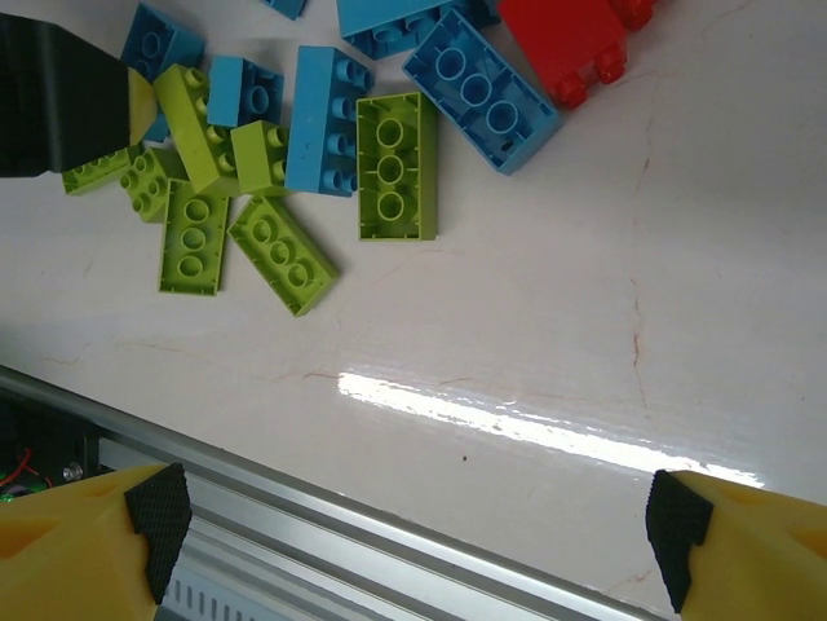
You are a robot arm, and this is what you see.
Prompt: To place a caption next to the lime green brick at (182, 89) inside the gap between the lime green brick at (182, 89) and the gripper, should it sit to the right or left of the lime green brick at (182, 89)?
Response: Right.

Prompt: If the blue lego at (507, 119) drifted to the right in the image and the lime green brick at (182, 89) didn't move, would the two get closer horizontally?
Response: No.

